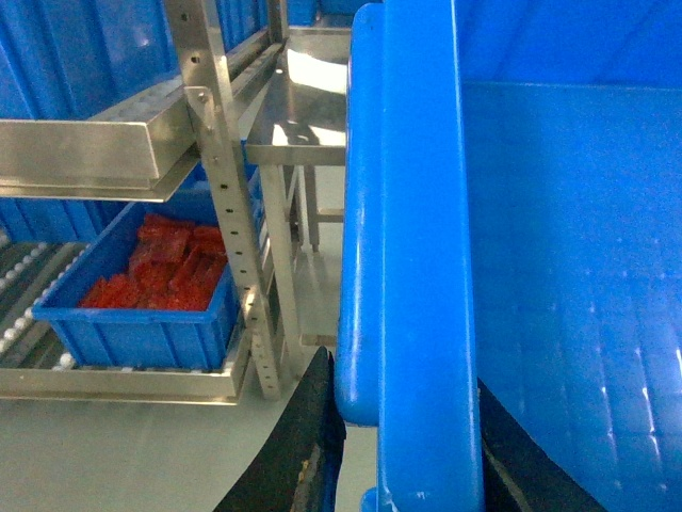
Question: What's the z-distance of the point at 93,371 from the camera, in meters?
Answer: It's about 0.838 meters away.

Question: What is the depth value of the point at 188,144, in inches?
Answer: Approximately 23.8 inches.

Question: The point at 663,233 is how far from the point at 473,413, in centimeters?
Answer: Roughly 25.1 centimeters.

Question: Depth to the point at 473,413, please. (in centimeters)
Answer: Maybe 6.4 centimeters.

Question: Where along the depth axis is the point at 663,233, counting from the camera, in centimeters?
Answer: 25.0 centimeters.

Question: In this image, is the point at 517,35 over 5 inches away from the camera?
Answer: Yes.

